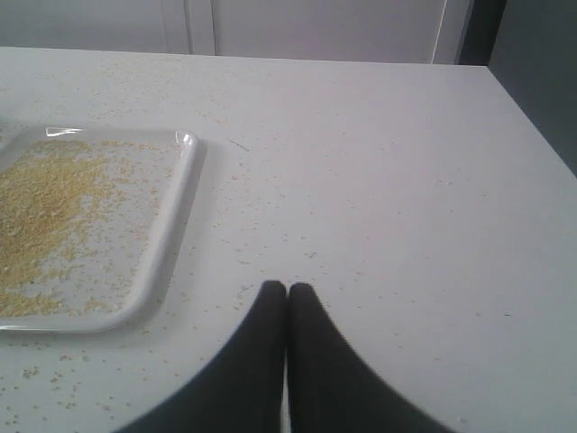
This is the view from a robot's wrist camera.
depth of the surface at (459, 84)
Answer in m.
Answer: 0.620 m
Tell me the distance from the viewpoint to the white tray near (172, 217). Answer in m.
Answer: 0.387 m
distance from the surface at (459, 84) to the white tray near (172, 217)? Answer in m.
Answer: 0.445 m
Guess how far the surface at (208, 167) is from the lens. Answer in m.
Answer: 0.456 m
i need the depth for the surface at (534, 357)
Answer in m.
Answer: 0.290 m
